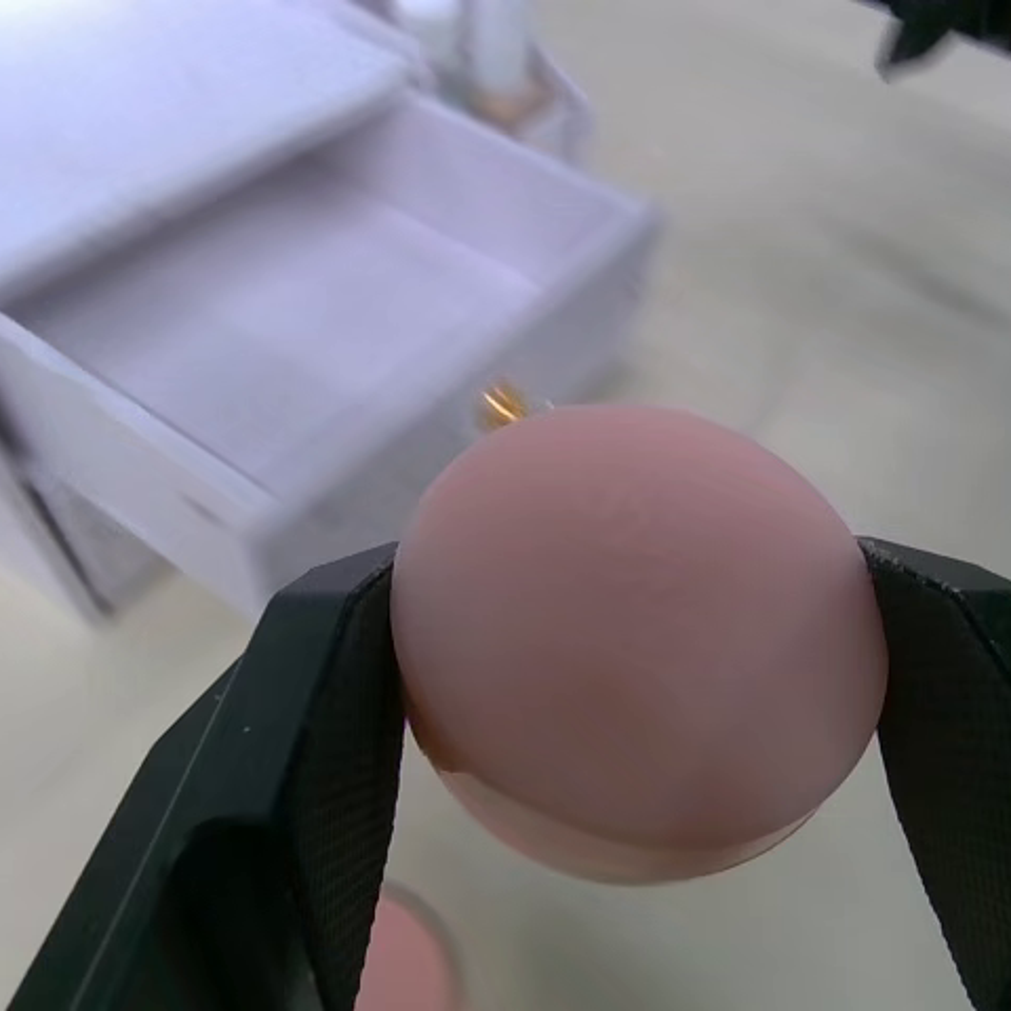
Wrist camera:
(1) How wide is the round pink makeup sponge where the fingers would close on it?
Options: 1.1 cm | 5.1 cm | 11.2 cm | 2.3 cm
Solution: 5.1 cm
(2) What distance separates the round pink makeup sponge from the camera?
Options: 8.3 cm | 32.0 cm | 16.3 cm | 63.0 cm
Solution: 8.3 cm
